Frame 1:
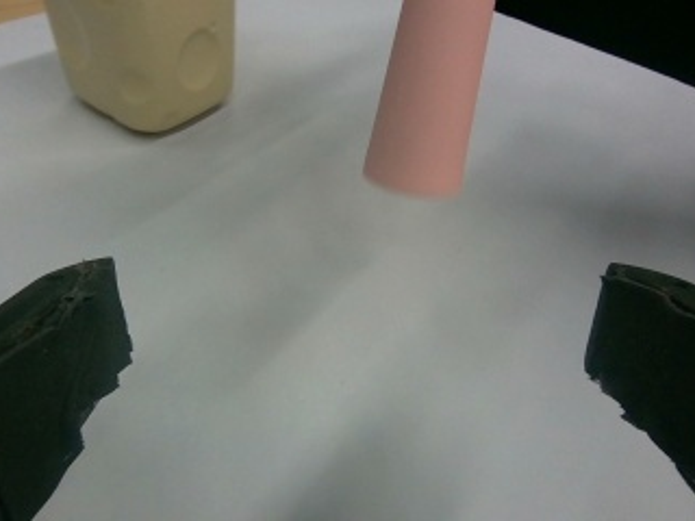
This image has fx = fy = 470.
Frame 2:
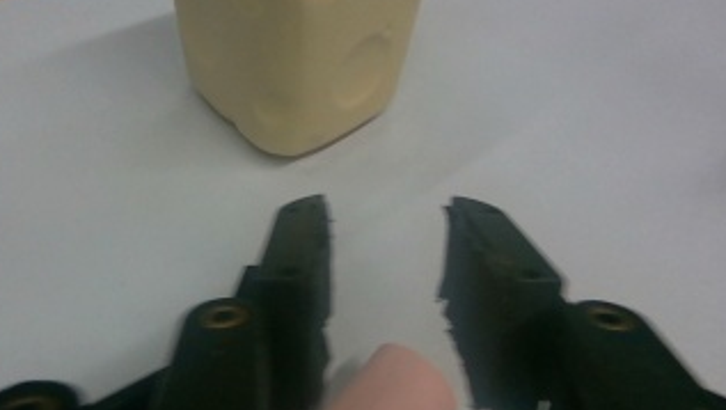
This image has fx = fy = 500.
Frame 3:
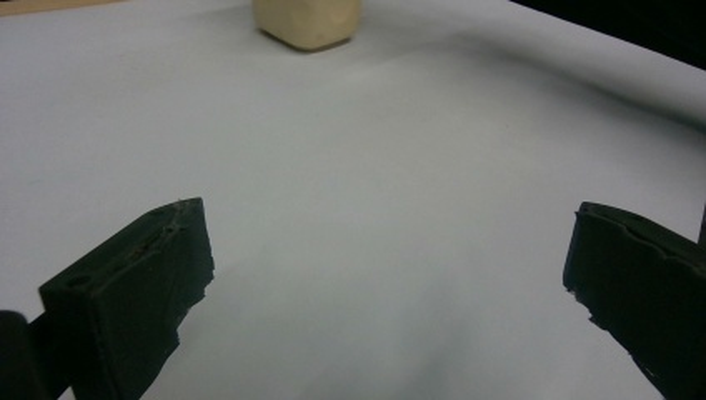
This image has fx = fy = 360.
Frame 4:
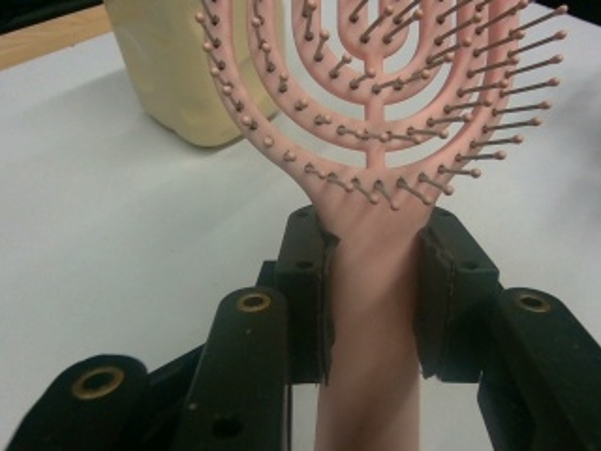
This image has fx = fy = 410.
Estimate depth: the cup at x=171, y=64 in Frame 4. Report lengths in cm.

Approximately 22.6cm

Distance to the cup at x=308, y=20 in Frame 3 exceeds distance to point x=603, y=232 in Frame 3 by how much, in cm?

Approximately 23.3cm

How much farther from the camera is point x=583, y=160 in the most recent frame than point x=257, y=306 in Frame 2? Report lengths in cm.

20.1cm

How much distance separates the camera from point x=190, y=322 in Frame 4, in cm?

Approximately 20.1cm

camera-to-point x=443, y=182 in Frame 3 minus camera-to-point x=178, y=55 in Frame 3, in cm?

Approximately -6.8cm

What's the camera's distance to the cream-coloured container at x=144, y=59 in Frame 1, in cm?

Approximately 23.2cm

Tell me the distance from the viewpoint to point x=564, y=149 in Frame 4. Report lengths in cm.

Approximately 28.3cm

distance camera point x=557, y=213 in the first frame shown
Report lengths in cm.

Approximately 29.4cm

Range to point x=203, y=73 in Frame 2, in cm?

Approximately 21.8cm

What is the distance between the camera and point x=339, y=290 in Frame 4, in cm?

Approximately 9.0cm

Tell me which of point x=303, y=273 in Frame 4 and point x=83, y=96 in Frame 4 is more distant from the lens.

Point x=83, y=96 in Frame 4

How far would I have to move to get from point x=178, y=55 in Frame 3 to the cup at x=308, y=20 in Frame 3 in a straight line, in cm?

Approximately 11.2cm

